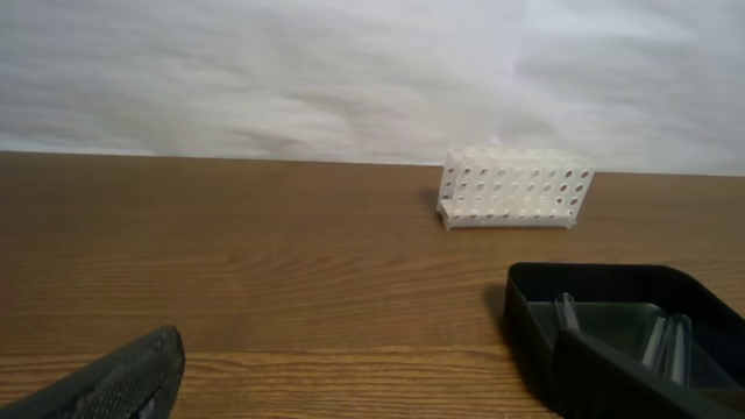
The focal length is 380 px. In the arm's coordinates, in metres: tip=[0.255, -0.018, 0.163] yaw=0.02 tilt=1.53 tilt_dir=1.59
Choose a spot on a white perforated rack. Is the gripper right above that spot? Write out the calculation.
White perforated rack: at (510, 186)
Where the gripper would land: below the image
Offset right in the image ≈ 0.176 m
Offset up in the image ≈ 0.356 m
Image right, in the arm's axes = (cos(yaw), sin(yaw)) = (cos(0.02), sin(0.02)) = (1.000, 0.020)
Image up, in the arm's axes = (-sin(yaw), cos(yaw)) = (-0.020, 1.000)
Move = offset right · image right + offset up · image up = 0.176 · (1.000, 0.020) + 0.356 · (-0.020, 1.000) = (0.169, 0.360) m
New position = tip + move = (0.255, -0.018) + (0.169, 0.360) = (0.424, 0.342) m
Length of the move = √(0.169² + 0.360²) = 0.398 m
Lined up (within 0.02 m)? 0.398 ≥ 0.02, so no
